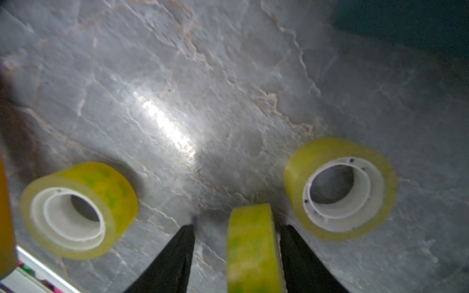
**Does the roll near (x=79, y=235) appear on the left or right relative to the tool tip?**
left

